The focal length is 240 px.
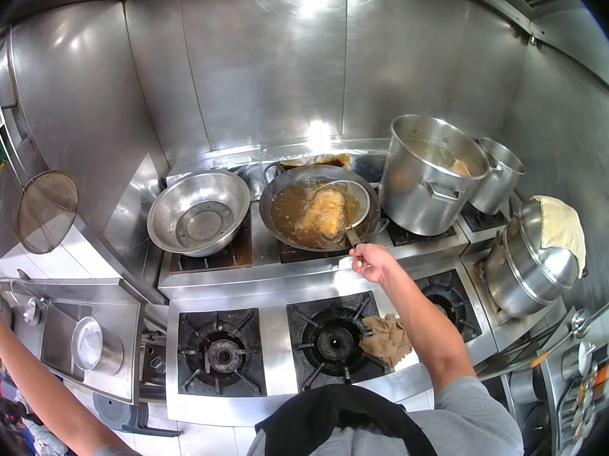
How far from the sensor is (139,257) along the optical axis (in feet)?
2.060

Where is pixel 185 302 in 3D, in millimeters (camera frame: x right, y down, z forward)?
(-480, 302, 826)

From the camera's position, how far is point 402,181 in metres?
0.718

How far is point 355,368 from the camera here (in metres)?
0.618

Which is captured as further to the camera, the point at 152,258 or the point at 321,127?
the point at 321,127

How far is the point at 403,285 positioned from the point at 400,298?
0.026m

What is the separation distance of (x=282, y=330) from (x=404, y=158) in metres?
0.671

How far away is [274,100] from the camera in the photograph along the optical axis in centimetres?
85.8

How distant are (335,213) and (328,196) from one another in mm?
82

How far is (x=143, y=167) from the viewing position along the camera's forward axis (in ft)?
2.263

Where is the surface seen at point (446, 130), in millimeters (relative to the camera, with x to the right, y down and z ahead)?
(525, -357, 693)

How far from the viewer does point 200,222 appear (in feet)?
2.515

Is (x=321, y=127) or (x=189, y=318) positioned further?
(x=321, y=127)

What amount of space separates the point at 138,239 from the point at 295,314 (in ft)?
1.932

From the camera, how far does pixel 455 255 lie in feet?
2.877

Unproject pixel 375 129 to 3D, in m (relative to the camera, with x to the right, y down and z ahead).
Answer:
(0.331, -0.456, 0.981)

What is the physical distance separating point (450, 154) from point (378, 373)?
84.0cm

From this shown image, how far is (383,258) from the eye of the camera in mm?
472

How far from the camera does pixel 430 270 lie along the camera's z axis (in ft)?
2.797

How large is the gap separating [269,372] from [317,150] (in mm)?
835

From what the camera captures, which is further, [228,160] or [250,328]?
[228,160]

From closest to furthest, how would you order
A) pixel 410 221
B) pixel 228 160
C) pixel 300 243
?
pixel 300 243, pixel 410 221, pixel 228 160

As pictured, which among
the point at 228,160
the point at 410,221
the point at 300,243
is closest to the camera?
the point at 300,243
